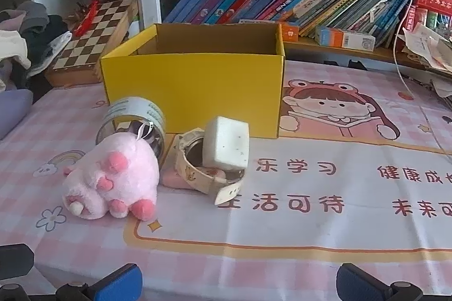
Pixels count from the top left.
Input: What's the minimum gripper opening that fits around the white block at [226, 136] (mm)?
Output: 48 mm.
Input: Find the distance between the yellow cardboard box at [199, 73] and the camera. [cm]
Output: 34.7 cm.
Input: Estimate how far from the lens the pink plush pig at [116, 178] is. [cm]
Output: 26.2 cm.
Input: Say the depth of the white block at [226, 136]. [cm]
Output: 31.2 cm.
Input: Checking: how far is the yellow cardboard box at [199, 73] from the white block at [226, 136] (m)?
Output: 0.099 m.
